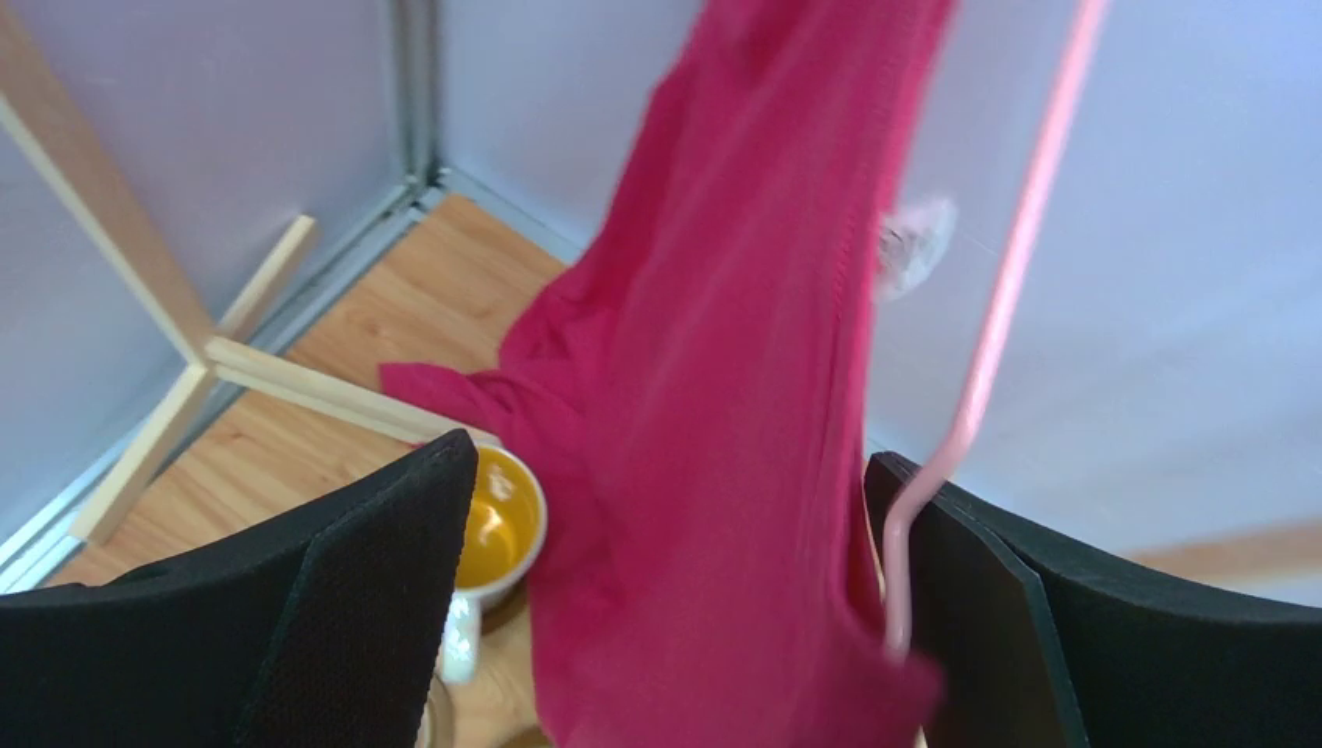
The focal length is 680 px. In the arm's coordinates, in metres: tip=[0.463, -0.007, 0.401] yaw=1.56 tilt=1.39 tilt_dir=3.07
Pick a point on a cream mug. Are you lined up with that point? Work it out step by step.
Cream mug: at (507, 513)
Going straight down, the gripper lands at: (502, 655)
Error right in the picture ≈ -0.018 m
Error up in the picture ≈ 0.065 m
Picture right, in the arm's axes = (cos(yaw), sin(yaw)) = (cos(1.56), sin(1.56)) = (0.011, 1.000)
Picture up, in the arm's axes = (-sin(yaw), cos(yaw)) = (-1.000, 0.011)
Move = error right · picture right + error up · picture up = -0.018 · (0.011, 1.000) + 0.065 · (-1.000, 0.011) = (-0.065, -0.017) m
Target = tip + move = (0.463, -0.007) + (-0.065, -0.017) = (0.398, -0.024) m
Length of the move = √((-0.065)² + (-0.017)²) = 0.067 m
Lined up (within 0.02 m)? 0.067 ≥ 0.02, so no
